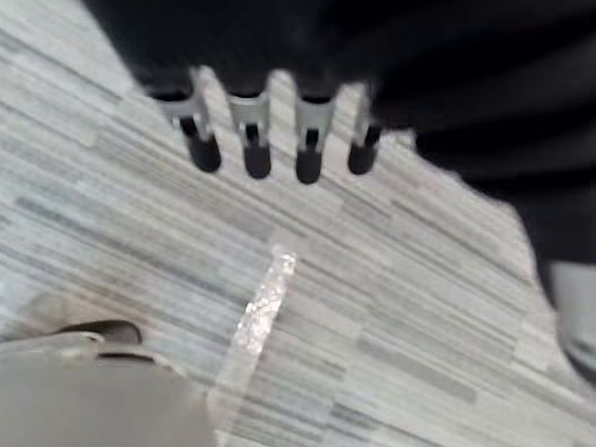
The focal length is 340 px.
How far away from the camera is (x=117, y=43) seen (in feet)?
0.28

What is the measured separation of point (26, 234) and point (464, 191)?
80.5 centimetres

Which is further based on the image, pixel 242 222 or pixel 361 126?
pixel 242 222

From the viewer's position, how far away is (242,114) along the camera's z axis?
166mm

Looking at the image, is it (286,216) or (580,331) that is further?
(286,216)

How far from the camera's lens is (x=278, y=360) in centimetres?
60.4

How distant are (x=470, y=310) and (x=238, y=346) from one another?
1.640 feet

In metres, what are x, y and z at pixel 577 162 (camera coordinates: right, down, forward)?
(0.070, -0.015, 0.086)

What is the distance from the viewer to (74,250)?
1.726 feet

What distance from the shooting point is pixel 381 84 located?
0.259 feet

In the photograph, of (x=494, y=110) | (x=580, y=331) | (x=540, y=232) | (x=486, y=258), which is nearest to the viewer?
(x=494, y=110)

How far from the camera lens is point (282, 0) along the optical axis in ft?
0.21

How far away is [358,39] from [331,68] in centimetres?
1.3

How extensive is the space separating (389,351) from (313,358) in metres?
0.16

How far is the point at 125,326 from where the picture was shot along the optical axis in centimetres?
53.1

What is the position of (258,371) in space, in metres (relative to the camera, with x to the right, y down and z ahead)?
(-0.069, 0.256, 0.592)

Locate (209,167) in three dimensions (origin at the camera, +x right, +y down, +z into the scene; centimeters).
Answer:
(-4.8, -3.0, 19.0)

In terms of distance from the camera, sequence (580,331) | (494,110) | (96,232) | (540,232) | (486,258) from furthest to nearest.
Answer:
(486,258) > (96,232) > (580,331) > (540,232) > (494,110)

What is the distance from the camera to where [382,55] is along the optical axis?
0.233ft

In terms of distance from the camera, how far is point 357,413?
2.095ft

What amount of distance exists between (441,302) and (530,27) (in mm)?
733

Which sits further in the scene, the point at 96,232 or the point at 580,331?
the point at 96,232
